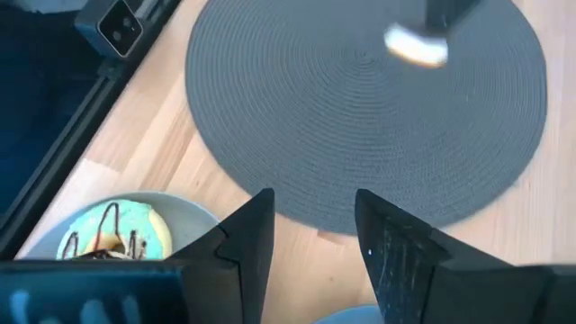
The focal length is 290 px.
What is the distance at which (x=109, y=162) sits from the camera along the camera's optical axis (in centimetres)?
27.2

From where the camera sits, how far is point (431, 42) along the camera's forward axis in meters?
0.311

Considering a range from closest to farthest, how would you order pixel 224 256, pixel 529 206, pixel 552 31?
1. pixel 224 256
2. pixel 529 206
3. pixel 552 31

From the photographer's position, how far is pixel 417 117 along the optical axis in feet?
0.921

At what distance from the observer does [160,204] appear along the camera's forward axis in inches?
9.61

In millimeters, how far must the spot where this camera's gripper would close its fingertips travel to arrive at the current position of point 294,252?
143

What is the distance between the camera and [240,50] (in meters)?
0.313

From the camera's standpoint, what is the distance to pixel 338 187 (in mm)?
258

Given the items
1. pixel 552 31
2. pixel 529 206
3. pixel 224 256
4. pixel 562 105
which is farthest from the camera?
pixel 552 31

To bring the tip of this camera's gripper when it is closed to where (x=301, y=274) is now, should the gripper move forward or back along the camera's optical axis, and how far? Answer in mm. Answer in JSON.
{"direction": "forward", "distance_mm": 126}

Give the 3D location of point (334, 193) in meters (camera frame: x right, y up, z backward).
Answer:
(0.040, -0.028, -0.256)

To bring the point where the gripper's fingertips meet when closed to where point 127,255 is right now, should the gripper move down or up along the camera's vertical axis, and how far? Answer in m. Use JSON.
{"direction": "down", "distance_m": 0.049}

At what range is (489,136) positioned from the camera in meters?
0.272

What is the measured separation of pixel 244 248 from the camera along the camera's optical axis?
71mm

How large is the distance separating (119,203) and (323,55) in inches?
9.34

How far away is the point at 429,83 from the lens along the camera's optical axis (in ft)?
0.964

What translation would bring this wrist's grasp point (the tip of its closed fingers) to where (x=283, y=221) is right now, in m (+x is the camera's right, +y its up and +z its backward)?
(-0.014, -0.032, -0.140)

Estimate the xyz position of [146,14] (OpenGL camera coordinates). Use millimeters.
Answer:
(-158, 164, -323)

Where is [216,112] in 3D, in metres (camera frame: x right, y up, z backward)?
(-0.070, 0.048, -0.287)

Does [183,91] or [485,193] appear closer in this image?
[485,193]

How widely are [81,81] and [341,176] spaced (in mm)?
281

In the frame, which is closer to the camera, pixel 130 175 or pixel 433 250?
pixel 433 250

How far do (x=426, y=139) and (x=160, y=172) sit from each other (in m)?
0.247

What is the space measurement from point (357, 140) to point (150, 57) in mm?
236

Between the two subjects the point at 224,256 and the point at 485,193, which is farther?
the point at 485,193

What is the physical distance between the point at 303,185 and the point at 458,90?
7.26 inches

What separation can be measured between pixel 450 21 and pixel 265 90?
0.170 meters
